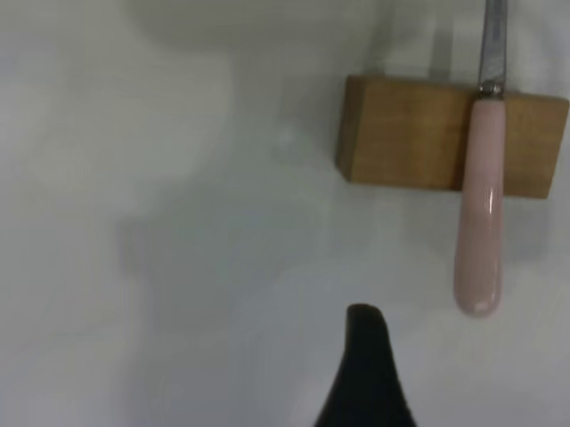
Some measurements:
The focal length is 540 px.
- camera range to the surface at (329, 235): 218 millimeters
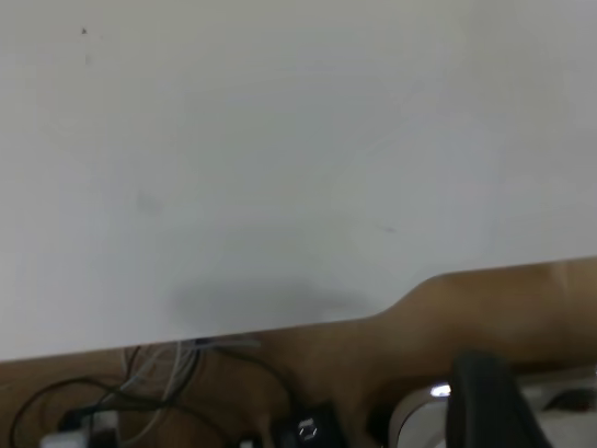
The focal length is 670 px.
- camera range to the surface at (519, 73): 496 millimeters
